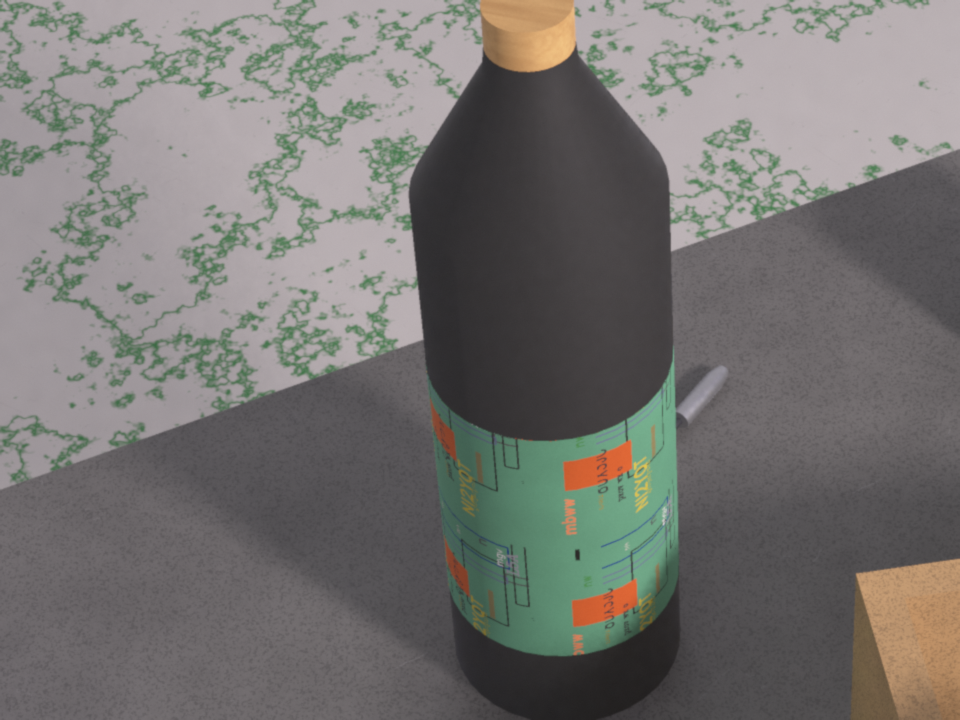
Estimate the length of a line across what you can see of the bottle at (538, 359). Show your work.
Actual size ≈ 8.6 cm
Endpoints: (425, 362), (673, 356)
Apparent size = √((673 - 425)² + (362 - 356)²) = 248 px
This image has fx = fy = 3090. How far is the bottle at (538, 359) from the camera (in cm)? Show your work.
Distance from the camera = focal length · actual size / apparent size = 3090 · 8.6 / 248 = 107.2 cm
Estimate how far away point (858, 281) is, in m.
1.334
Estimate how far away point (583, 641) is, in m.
1.138
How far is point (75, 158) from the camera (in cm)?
260.3
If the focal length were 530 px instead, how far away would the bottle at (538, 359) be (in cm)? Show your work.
Distance from the camera = focal length · actual size / apparent size = 530 · 8.6 / 248 = 18.4 cm
